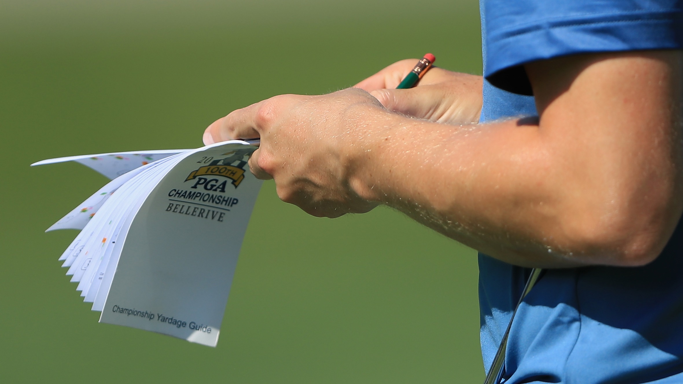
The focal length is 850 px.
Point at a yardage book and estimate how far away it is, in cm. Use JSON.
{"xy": [163, 236], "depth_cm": 62.6}
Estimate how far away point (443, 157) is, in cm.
43.4
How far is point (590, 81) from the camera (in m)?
0.389
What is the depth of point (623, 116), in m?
0.385
